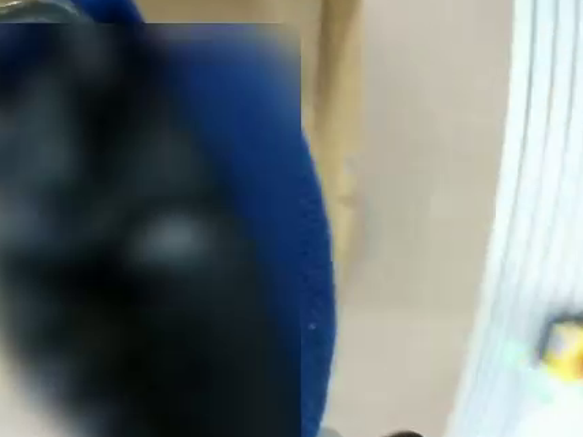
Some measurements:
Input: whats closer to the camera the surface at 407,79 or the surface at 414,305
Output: The nearer one is the surface at 407,79.
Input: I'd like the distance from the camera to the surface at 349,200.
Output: Maybe 27.3 centimetres.
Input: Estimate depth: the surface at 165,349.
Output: It's about 6.6 centimetres away.
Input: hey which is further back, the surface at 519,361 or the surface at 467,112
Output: The surface at 519,361 is farther.
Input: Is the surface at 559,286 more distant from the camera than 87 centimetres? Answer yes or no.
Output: No.
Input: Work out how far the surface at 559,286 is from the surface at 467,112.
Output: It comes to 34.5 centimetres.
